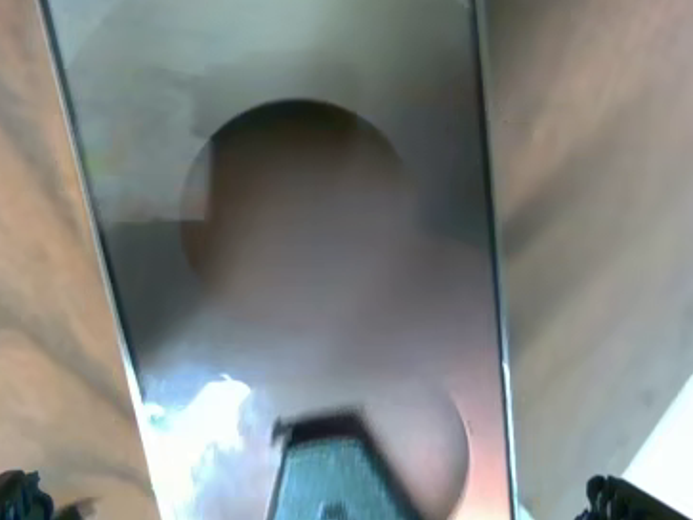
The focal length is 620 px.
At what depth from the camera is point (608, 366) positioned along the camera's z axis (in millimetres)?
517

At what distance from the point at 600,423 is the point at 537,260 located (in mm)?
343

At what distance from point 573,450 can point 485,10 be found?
526mm

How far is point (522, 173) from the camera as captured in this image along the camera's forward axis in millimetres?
293

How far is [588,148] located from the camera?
1.005 feet

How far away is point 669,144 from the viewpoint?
340 mm

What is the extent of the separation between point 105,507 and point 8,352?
0.124 metres

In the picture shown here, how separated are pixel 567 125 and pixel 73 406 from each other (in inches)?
9.72

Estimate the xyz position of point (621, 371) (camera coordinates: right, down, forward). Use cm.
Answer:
(24.1, 9.8, 54.4)

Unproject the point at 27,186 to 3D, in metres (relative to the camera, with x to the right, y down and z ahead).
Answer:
(-0.095, -0.022, 0.182)

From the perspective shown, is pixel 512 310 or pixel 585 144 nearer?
pixel 585 144

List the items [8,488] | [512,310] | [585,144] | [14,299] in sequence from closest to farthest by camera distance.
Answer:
1. [8,488]
2. [14,299]
3. [585,144]
4. [512,310]

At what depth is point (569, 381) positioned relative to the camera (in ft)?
1.627

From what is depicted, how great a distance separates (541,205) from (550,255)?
0.154 ft

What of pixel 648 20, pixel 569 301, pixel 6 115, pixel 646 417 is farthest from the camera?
pixel 646 417

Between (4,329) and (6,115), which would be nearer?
(6,115)

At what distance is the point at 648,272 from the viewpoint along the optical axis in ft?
1.425

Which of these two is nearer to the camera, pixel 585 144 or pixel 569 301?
pixel 585 144

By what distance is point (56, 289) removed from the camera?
20.9 cm

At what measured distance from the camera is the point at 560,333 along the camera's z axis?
0.430 meters

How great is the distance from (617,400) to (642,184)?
31.1 centimetres

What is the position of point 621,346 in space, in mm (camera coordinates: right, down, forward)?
(223, 71, 505)

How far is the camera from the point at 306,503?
4.75 inches
